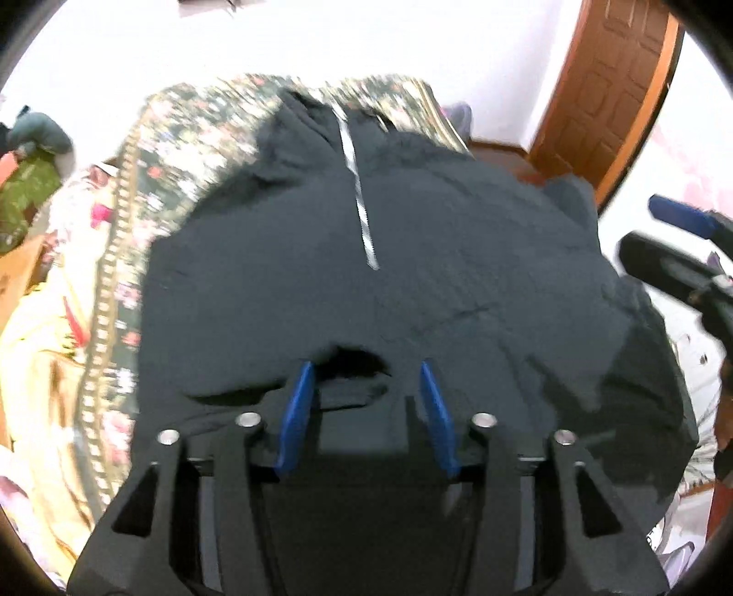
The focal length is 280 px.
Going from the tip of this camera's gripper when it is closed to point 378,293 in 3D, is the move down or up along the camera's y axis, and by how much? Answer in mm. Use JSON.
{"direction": "up", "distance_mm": 37}

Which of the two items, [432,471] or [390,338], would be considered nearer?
[432,471]

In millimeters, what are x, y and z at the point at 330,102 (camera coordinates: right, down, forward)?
(-78, -412, 497)

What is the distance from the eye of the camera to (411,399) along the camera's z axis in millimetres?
161

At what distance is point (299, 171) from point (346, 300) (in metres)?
0.157

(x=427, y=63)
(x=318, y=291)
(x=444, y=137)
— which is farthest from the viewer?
(x=427, y=63)

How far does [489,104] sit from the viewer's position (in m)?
1.429

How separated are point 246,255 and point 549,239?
0.955 feet

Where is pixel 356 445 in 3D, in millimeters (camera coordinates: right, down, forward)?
(-6, 84, 143)

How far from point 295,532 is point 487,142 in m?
2.233

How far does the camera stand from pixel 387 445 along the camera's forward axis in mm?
142

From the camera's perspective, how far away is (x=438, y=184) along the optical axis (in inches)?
11.04

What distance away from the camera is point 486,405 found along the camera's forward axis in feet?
0.485

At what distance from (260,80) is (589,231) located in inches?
28.09

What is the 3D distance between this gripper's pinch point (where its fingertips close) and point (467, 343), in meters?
0.083

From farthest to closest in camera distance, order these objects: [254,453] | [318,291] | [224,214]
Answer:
[224,214] → [318,291] → [254,453]

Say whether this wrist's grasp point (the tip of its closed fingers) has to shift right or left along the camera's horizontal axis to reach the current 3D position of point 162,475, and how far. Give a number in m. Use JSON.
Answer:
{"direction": "left", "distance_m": 0.055}

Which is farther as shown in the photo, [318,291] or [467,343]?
[318,291]

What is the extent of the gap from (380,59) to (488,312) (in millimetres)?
1467

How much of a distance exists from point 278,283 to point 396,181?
0.522 feet

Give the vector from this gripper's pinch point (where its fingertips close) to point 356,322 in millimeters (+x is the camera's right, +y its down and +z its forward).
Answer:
(-7, -16, 65)

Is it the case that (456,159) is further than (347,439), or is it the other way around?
(456,159)

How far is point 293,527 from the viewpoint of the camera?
114 mm

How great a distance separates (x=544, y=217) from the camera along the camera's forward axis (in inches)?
10.17

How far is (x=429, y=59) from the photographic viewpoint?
109.5cm

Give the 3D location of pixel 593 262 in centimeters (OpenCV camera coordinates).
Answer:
(23.0, -3.4, 21.8)

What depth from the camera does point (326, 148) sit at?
273mm
